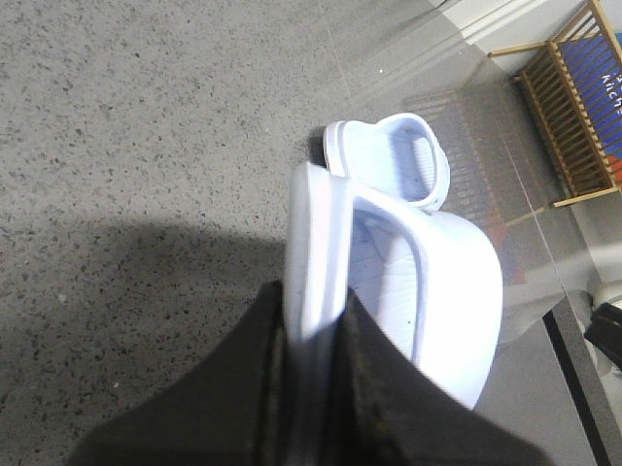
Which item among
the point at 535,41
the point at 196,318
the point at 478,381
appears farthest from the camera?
the point at 535,41

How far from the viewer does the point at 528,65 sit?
140.4 cm

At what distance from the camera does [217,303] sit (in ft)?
0.853

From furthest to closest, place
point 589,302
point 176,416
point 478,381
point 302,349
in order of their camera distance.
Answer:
point 589,302
point 478,381
point 302,349
point 176,416

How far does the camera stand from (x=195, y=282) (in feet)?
0.832

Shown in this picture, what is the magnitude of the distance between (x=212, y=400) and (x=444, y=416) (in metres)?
0.033

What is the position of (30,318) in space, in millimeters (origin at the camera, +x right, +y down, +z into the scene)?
(-109, 42, 187)

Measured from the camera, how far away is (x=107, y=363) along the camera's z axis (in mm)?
203

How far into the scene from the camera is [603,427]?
3.010 ft

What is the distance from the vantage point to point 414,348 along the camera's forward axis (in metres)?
0.149

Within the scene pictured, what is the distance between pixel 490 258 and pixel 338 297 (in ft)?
0.295

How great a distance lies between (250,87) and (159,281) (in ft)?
0.601

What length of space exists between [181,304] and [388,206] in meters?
0.137

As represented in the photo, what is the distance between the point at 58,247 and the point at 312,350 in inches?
5.82

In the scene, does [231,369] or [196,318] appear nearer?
[231,369]

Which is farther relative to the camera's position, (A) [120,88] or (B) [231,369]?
(A) [120,88]

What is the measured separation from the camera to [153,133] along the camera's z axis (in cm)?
27.0

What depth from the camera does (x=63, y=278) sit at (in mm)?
202

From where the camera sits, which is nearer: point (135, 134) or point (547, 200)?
point (135, 134)

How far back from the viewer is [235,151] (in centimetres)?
32.1

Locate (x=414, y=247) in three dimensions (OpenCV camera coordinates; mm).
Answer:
(33, 12, 153)

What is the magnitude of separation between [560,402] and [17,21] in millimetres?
900

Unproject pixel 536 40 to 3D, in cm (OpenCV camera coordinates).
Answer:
(59.8, -45.5, 127.7)
